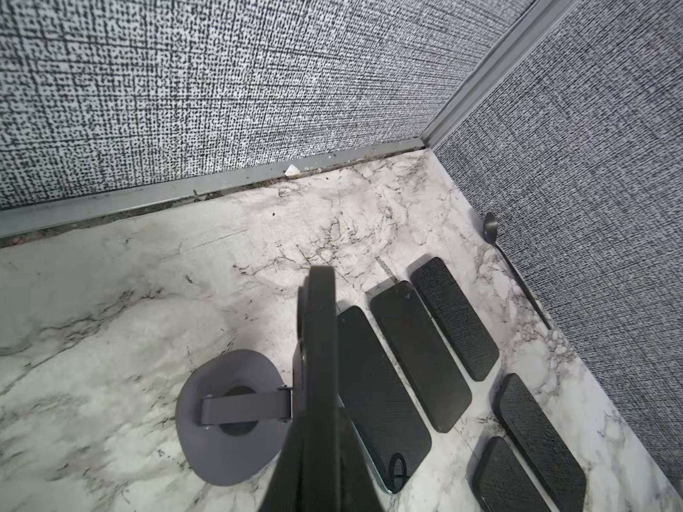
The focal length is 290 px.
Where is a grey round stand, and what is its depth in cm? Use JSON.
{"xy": [228, 450], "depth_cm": 20.4}
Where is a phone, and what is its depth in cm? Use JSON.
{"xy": [402, 317], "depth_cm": 32.6}
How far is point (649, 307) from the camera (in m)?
0.46
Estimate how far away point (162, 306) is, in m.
0.23
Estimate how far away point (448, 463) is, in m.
0.28
